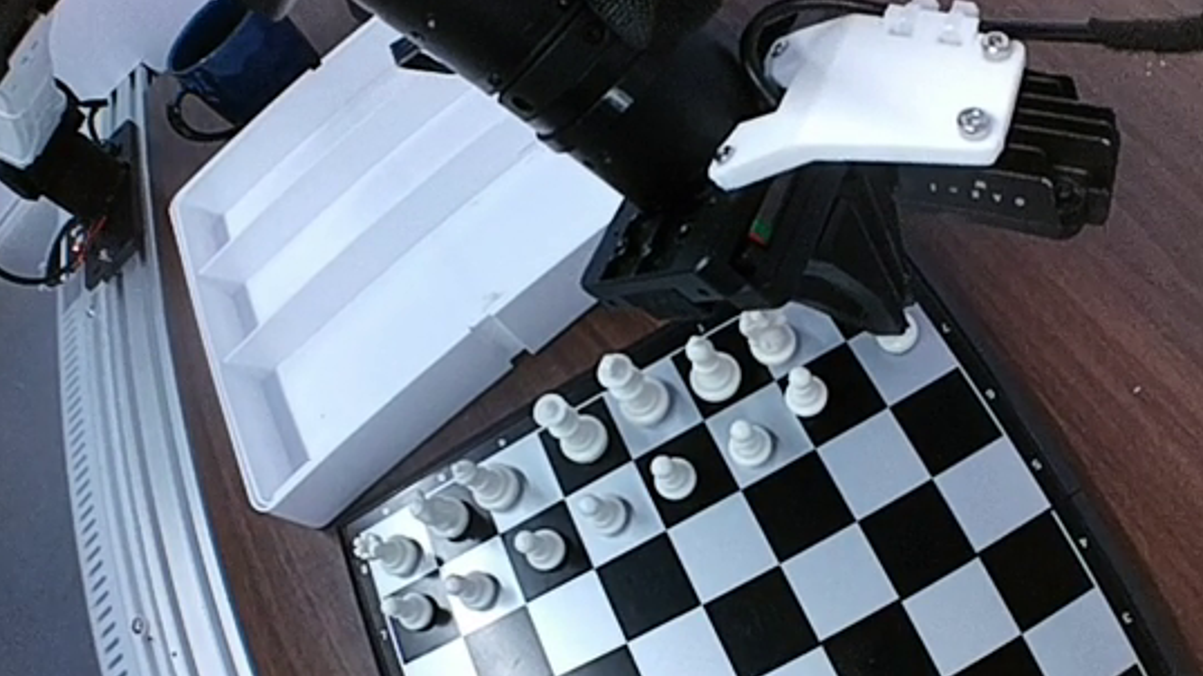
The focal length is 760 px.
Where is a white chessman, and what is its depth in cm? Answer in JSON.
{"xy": [639, 392], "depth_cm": 29.0}
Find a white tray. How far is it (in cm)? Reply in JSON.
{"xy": [386, 240], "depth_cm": 37.3}
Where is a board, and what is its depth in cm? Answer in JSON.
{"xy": [899, 598], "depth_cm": 24.9}
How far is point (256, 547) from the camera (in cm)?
35.8
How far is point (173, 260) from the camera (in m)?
0.469
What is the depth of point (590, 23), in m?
0.159
